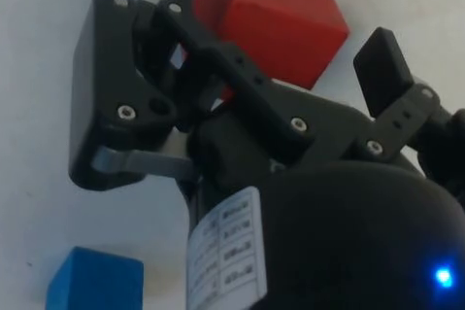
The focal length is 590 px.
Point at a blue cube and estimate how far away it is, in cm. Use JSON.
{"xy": [94, 292], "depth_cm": 36.5}
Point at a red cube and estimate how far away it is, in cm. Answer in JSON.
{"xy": [269, 19], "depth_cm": 21.4}
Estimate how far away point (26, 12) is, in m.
0.266
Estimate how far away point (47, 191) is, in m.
0.346
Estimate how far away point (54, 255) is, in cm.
38.6
